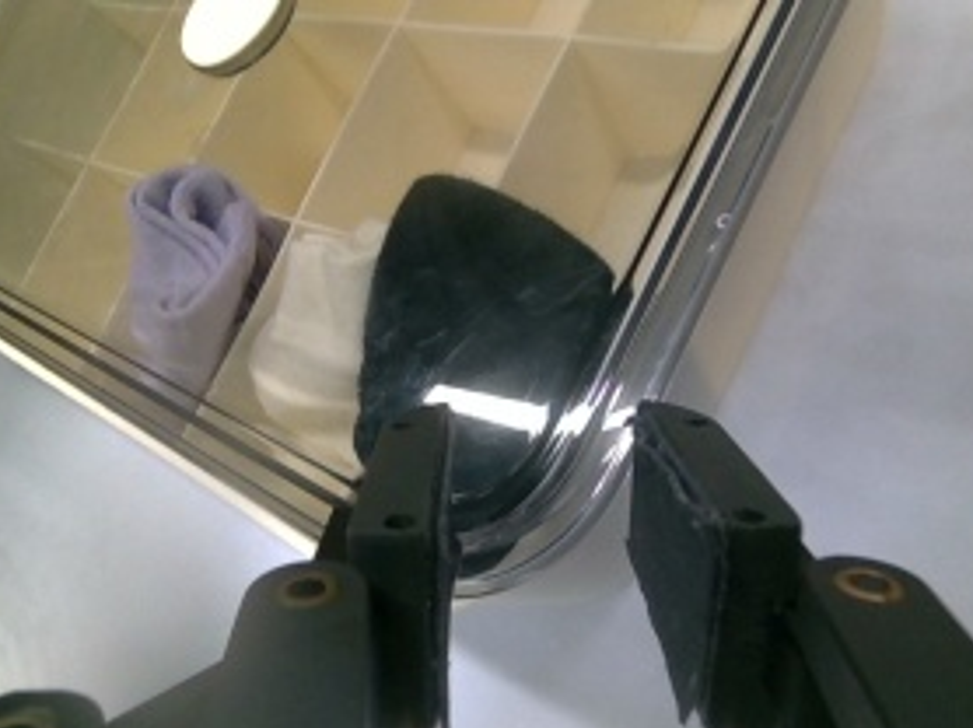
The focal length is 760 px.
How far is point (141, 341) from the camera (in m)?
0.201
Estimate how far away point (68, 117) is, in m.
0.294
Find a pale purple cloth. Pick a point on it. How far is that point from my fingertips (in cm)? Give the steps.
Where the fingertips would meet: at (538, 462), depth ≈ 11.2 cm
Pale purple cloth: at (208, 239), depth ≈ 19.9 cm
Forward = object depth - fingertip depth = 19.9 - 11.2 = 8.7 cm
Right of the fingertips ≈ -7.9 cm
Down from the fingertips ≈ -5.3 cm
Total distance = sqrt(forward^2 + right^2 + down^2) = sqrt(8.7^2 + (-7.9)^2 + (-5.3)^2) = 12.9 cm
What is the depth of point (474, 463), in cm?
12.2
